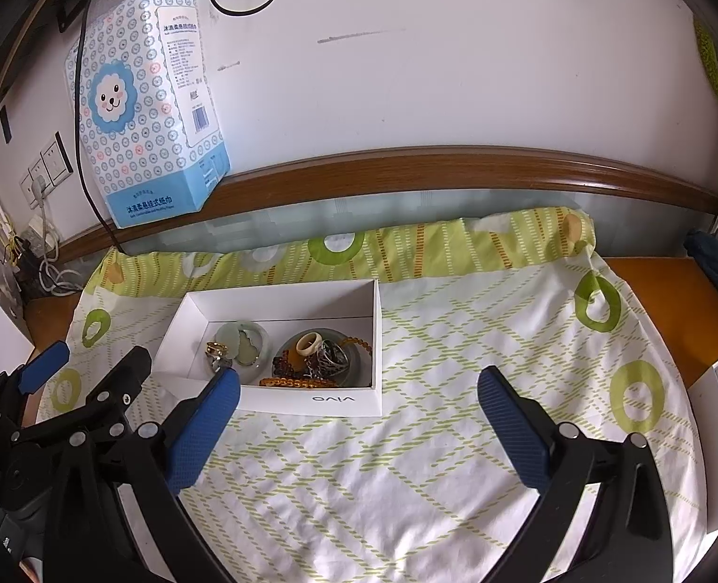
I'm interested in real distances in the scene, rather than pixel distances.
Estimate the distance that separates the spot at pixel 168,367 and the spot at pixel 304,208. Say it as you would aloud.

Twenty-three centimetres

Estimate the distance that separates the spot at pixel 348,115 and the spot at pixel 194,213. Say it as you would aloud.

Twenty-one centimetres

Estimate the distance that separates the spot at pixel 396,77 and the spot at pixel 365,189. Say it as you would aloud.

Twelve centimetres

